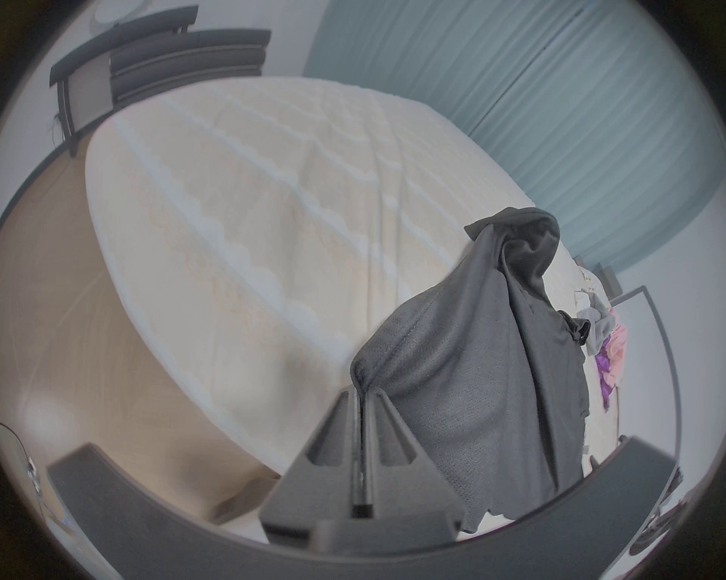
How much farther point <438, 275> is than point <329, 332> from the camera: 59 mm.
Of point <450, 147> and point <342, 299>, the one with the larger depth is point <450, 147>.
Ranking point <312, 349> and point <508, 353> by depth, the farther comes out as point <508, 353>.
